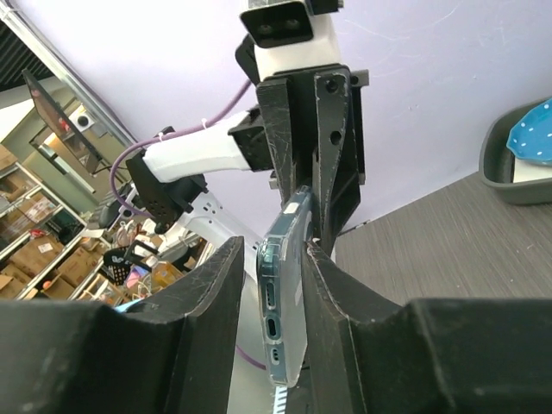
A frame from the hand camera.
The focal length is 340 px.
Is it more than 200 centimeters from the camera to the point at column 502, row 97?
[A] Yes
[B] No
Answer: B
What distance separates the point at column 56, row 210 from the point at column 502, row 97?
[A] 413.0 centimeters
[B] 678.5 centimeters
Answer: A
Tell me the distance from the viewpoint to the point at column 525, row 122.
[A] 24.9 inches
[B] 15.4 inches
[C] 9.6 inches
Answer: A
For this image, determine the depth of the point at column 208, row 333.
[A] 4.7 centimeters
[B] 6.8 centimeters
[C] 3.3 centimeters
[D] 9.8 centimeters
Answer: B
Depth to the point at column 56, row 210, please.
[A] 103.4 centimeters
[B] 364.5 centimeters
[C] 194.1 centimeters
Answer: B
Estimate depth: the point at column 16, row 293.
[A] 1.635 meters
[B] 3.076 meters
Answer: B
